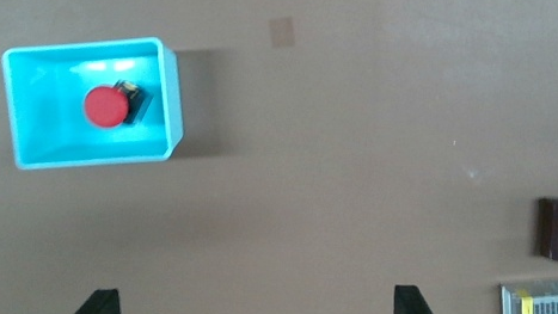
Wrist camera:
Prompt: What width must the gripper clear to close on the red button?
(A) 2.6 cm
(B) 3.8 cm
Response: B

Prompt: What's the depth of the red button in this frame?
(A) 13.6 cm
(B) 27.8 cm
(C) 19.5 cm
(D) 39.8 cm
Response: D

